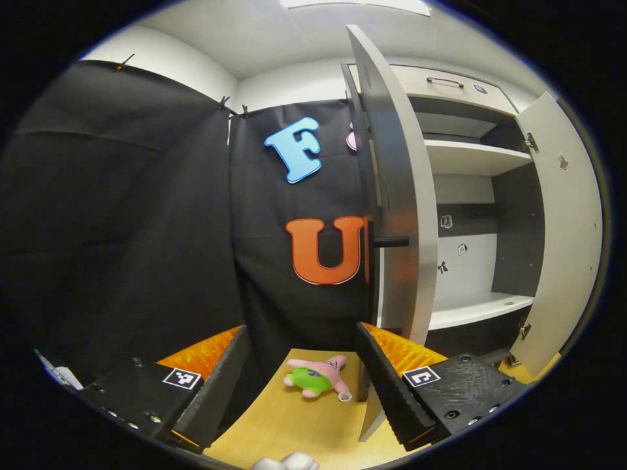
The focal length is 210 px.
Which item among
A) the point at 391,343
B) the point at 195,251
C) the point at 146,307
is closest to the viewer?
the point at 391,343

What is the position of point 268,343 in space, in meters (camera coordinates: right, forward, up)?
(-0.193, 0.781, -0.533)

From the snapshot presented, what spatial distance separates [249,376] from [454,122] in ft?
4.210

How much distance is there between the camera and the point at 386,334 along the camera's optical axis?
0.121m

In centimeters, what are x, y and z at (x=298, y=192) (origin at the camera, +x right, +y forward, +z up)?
(-5.3, 75.4, 17.9)

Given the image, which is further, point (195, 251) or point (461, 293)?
point (195, 251)

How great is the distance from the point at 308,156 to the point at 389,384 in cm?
79.8

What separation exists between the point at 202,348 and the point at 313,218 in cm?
66.4

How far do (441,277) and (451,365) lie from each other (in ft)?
1.883

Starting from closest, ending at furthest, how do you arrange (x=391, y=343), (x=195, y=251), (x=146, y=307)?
(x=391, y=343) → (x=146, y=307) → (x=195, y=251)

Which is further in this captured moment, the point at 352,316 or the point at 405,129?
the point at 352,316

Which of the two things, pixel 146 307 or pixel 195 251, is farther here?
pixel 195 251

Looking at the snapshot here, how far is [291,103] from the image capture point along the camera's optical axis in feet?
2.519

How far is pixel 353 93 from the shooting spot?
29.3 cm

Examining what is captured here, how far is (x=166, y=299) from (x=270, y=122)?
2.916ft

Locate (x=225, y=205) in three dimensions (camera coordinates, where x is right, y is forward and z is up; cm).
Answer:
(-36.5, 80.9, 13.9)

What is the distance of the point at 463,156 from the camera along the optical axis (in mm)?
334

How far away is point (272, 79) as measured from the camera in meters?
1.274

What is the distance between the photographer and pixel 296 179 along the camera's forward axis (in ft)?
2.478

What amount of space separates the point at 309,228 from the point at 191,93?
32.25 inches

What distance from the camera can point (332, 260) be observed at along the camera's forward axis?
727 mm

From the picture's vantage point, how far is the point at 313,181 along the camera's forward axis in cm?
74.2

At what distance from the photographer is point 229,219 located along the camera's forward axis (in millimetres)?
806
